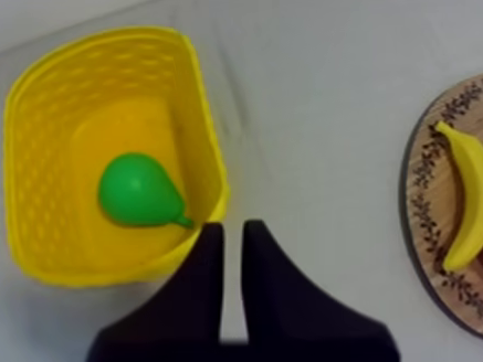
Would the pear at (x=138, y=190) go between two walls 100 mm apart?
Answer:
yes
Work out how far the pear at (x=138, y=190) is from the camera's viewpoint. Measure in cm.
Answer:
Maybe 38.2 cm.
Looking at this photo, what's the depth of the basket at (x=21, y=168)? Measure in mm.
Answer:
I'd say 373 mm.
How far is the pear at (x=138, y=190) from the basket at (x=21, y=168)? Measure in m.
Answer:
Looks like 0.117 m.
